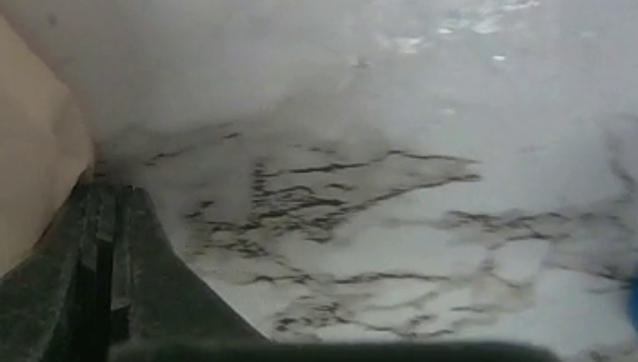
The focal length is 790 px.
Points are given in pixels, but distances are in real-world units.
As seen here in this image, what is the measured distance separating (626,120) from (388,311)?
55 mm

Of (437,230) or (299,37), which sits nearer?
(299,37)

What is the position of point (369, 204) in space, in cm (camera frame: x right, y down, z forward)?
(0.9, 0.4, 15.2)

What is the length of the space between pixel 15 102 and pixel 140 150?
0.030m

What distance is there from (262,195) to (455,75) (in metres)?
0.040

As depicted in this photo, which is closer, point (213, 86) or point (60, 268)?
point (60, 268)

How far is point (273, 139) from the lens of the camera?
0.473ft

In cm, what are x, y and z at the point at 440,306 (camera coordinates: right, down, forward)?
(2.2, 2.4, 16.4)

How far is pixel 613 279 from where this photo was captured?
0.161 meters

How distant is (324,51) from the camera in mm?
136

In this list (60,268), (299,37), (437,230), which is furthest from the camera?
(437,230)

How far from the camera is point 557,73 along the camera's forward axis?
5.51 inches

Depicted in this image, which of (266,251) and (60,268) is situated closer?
(60,268)

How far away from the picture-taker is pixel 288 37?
0.135 m

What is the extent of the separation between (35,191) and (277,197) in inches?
1.80

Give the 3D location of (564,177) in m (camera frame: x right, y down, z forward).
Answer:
(0.042, -0.001, 0.150)

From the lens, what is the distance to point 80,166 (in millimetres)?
136

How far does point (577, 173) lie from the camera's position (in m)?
0.150

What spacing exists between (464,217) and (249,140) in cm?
4.1

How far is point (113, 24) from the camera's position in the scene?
0.132 m

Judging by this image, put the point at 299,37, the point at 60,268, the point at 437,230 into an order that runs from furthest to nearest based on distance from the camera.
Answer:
the point at 437,230 > the point at 299,37 > the point at 60,268

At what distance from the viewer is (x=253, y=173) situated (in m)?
0.148

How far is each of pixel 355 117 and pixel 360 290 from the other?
0.122 feet
